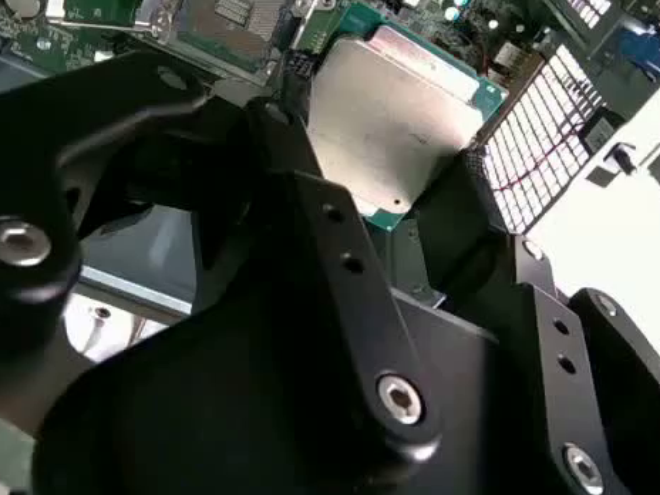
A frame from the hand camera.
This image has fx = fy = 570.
- distance from camera to the spot at pixel [71, 198]: 8.7 cm
- the spot at pixel [154, 47] camera range: 33.7 cm
- the spot at pixel [636, 178] depth value: 39.7 cm
